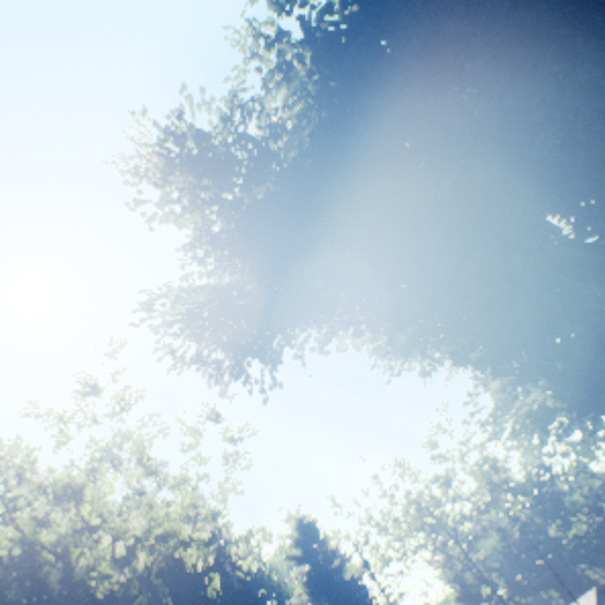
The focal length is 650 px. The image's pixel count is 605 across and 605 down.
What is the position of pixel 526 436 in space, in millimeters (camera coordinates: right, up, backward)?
(9846, -5928, -29444)

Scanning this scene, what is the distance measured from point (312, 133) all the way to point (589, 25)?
9655 millimetres

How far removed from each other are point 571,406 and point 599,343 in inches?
119

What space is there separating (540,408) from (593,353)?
3321 mm

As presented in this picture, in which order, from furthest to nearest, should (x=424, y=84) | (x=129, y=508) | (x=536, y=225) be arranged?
(x=129, y=508)
(x=536, y=225)
(x=424, y=84)

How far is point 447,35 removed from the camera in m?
19.5

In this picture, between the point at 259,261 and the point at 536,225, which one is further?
the point at 536,225

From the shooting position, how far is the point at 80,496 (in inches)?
1089

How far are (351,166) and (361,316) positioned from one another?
6374mm

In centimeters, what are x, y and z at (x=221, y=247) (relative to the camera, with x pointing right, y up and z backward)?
(-323, 217, -2525)

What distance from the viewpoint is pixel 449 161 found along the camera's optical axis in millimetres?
21473

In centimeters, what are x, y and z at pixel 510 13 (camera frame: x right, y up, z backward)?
(545, 769, -1765)

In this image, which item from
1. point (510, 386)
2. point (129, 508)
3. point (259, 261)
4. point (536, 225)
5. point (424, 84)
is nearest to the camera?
point (424, 84)

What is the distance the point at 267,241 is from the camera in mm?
22776

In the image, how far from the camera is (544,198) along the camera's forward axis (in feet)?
87.4

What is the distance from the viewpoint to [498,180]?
1886 centimetres

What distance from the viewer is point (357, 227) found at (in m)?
22.7

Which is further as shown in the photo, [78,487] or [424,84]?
[78,487]

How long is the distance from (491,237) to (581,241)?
12.5 meters

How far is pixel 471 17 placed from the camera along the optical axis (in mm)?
18599

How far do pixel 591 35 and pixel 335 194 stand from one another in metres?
9.13

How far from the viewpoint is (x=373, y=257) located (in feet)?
80.3

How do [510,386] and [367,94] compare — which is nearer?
[367,94]
